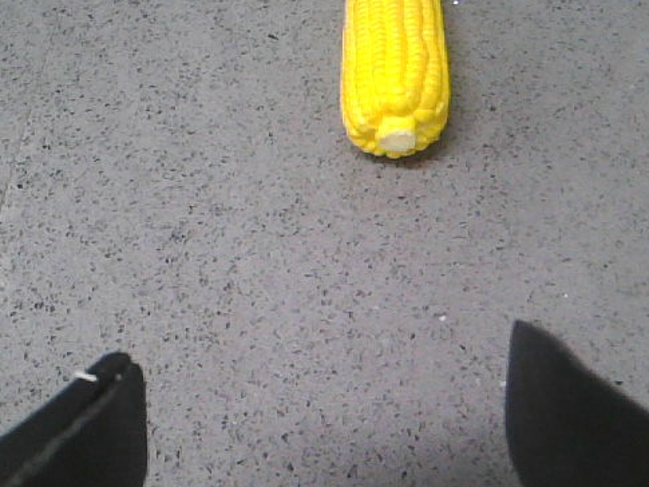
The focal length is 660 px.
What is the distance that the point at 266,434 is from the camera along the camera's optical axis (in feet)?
0.834

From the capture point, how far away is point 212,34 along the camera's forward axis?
364 millimetres

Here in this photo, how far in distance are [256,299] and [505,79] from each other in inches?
6.96

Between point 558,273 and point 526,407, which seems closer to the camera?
point 526,407

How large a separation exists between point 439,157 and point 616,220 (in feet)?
0.276

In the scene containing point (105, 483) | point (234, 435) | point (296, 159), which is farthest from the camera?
point (296, 159)

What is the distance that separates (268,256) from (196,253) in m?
0.032

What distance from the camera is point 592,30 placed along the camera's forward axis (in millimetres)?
362

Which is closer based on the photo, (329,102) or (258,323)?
(258,323)

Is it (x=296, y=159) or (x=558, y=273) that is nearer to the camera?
(x=558, y=273)

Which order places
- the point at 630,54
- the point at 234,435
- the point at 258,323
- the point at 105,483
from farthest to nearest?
the point at 630,54 > the point at 258,323 > the point at 234,435 > the point at 105,483

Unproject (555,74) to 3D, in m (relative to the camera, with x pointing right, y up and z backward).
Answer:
(0.122, 0.089, -0.346)

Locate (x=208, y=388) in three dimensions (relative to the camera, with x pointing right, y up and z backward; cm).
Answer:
(-4.6, -5.7, -26.3)

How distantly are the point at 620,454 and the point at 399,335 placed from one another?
0.193m

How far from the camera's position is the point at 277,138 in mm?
326

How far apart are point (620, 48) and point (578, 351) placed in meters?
0.180

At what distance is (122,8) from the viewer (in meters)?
0.375

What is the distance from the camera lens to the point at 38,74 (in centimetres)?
34.9

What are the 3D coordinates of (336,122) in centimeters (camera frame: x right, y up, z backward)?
(0.6, 6.1, -33.2)

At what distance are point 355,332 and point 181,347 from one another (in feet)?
0.235

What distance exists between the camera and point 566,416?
0.095 metres

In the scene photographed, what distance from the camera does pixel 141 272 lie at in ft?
0.949

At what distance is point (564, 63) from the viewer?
0.350 meters
